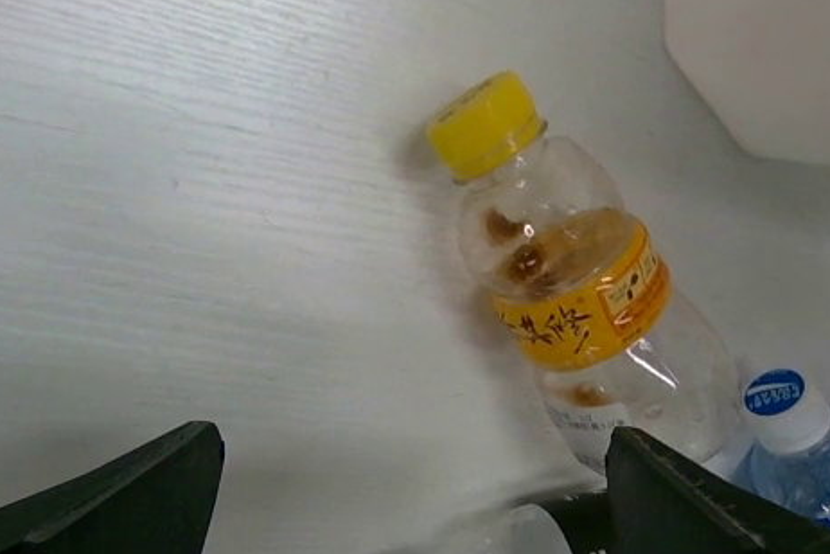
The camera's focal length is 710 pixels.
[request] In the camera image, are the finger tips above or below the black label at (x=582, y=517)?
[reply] Above.
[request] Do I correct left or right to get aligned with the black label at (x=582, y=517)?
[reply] Right.
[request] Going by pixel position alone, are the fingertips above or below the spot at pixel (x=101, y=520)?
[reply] Above.
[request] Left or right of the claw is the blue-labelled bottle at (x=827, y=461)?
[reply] Right.
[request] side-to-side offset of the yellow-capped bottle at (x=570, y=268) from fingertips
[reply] Right by 4.6 cm.
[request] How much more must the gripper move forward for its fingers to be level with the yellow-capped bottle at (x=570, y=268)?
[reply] 7.6 cm.
